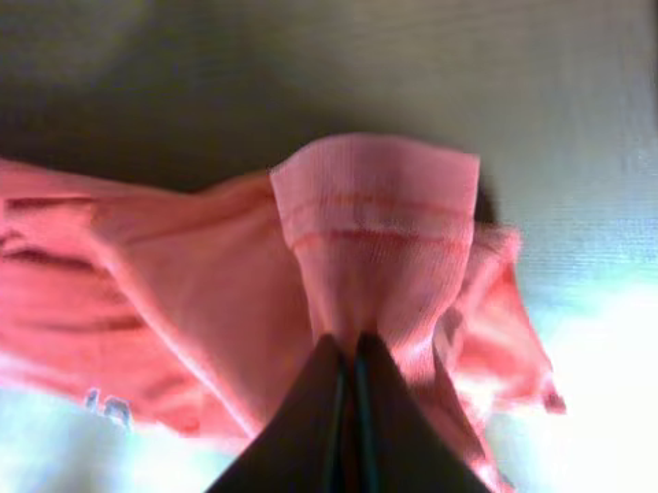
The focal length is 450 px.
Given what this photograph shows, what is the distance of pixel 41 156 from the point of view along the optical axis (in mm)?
342

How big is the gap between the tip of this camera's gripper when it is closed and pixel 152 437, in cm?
37.2

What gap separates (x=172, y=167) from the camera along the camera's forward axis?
0.31 metres

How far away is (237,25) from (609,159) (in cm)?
22.7

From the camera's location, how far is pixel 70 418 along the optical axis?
0.43 m

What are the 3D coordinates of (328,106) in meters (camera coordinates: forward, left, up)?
(0.269, 0.000, 0.085)

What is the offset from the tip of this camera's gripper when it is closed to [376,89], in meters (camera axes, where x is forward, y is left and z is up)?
(0.163, -0.024, 0.126)

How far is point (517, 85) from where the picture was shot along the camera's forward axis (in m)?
0.23

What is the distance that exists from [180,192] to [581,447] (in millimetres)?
324

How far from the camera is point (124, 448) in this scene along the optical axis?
41.8 centimetres

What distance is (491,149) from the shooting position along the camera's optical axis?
0.816 ft

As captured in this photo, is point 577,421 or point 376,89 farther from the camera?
point 577,421

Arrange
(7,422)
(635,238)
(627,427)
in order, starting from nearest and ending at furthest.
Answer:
(635,238) < (627,427) < (7,422)

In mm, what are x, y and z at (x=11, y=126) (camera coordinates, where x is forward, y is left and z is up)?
(341, 237, 90)

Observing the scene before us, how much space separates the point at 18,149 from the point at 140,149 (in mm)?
109

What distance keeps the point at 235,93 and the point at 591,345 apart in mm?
272

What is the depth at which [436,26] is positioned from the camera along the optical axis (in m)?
0.24

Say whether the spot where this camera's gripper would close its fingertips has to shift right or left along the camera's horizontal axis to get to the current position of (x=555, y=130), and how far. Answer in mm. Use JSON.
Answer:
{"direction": "right", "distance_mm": 120}

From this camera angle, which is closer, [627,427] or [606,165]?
[606,165]

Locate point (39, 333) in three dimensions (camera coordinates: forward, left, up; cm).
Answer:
(37.1, 23.5, -7.1)

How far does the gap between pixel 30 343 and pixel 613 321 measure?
1.426 ft

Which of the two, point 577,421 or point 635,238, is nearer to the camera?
point 635,238

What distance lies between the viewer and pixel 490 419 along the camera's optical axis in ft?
0.99

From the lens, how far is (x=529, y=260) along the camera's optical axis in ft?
0.86

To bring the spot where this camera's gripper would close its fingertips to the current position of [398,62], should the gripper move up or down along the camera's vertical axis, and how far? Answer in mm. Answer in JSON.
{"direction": "up", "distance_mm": 139}

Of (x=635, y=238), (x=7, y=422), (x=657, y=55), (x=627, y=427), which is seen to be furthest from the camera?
(x=7, y=422)

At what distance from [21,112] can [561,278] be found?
391 mm
